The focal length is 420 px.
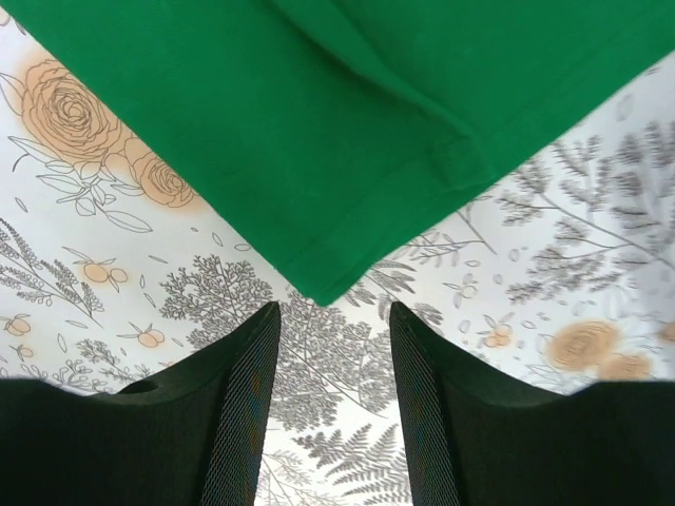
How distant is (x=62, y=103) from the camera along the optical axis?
160 mm

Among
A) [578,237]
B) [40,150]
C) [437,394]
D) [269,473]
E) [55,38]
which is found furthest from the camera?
[269,473]

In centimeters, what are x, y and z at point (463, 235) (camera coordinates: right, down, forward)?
(6.0, -1.1, 19.8)

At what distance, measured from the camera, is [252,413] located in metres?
0.101

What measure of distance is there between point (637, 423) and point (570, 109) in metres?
0.169

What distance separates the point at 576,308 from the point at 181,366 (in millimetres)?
213

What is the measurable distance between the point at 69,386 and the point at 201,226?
0.476ft

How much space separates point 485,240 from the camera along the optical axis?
0.656ft

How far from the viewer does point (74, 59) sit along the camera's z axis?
152mm

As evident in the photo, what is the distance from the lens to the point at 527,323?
229mm

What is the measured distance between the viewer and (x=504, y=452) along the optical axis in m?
0.052

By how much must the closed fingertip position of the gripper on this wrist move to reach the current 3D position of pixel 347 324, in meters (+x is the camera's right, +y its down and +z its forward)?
(0.007, 0.017, 0.077)

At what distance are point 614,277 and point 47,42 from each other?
0.272 meters

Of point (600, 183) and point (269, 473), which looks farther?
point (269, 473)

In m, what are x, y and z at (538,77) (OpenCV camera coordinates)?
(0.078, -0.070, 0.160)

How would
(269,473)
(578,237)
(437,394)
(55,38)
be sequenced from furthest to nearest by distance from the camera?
1. (269,473)
2. (578,237)
3. (55,38)
4. (437,394)

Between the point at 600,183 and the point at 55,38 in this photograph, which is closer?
the point at 55,38

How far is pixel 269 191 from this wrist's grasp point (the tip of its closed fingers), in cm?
6.4

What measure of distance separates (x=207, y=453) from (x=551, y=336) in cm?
22.1

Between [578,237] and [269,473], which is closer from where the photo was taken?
[578,237]

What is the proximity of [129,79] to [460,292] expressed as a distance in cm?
17.8

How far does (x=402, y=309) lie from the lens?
0.136 m

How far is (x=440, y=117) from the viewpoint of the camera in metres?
0.167

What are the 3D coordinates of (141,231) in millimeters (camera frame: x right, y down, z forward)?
(-91, -12, 191)

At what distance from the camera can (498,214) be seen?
0.192 meters

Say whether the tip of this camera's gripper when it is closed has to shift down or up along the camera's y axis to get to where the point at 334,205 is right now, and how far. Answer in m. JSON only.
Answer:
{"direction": "up", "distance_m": 0.043}

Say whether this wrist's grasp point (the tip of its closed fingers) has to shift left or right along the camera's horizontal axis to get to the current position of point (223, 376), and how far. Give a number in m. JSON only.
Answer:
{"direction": "left", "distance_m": 0.021}
